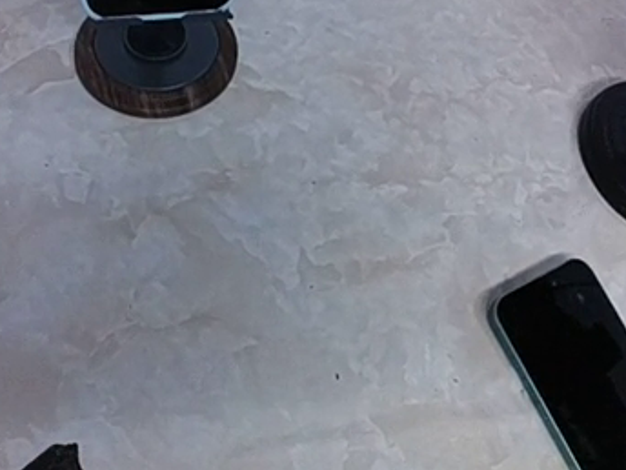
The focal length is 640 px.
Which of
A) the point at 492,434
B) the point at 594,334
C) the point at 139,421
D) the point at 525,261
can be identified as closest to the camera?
the point at 139,421

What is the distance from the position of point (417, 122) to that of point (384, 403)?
16.4 cm

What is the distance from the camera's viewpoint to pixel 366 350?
0.986ft

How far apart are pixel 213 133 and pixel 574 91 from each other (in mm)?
248

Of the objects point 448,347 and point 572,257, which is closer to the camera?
point 448,347

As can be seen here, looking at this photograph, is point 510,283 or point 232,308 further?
point 510,283

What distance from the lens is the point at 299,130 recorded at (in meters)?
0.347

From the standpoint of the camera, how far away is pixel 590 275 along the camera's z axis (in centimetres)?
33.3

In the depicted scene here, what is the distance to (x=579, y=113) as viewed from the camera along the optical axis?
40.1 centimetres

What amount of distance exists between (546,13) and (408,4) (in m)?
0.118

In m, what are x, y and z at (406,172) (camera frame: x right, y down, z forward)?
(0.051, -0.034, 0.350)

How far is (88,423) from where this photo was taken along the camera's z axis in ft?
0.849

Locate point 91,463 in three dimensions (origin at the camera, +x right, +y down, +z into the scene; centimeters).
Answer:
(-9.4, 9.8, 25.2)

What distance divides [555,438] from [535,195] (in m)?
0.142

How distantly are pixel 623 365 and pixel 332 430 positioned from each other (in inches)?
6.34

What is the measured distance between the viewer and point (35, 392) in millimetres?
259

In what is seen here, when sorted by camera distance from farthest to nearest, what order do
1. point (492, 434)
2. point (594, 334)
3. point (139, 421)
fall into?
1. point (594, 334)
2. point (492, 434)
3. point (139, 421)

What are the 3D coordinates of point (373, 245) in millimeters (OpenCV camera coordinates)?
(31, 5, 326)

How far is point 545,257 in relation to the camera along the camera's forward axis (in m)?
0.345

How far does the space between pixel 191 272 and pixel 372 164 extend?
0.379 feet

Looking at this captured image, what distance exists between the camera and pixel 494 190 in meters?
0.357

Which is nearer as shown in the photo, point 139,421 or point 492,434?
point 139,421

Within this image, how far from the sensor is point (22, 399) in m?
0.256
